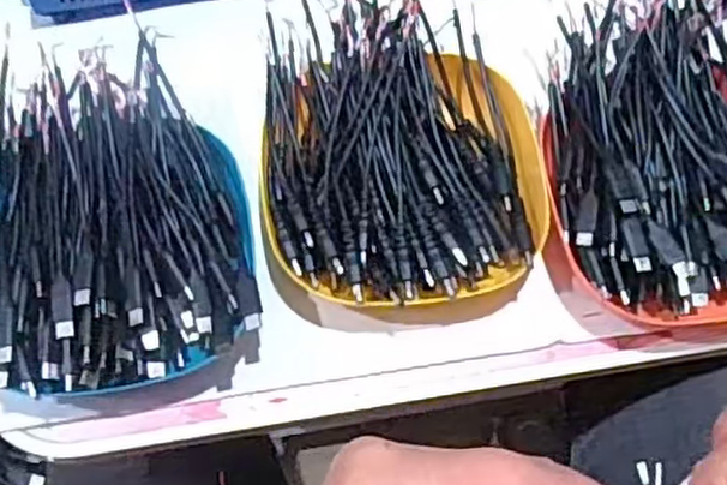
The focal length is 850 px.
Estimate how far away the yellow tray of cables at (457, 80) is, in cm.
43.7
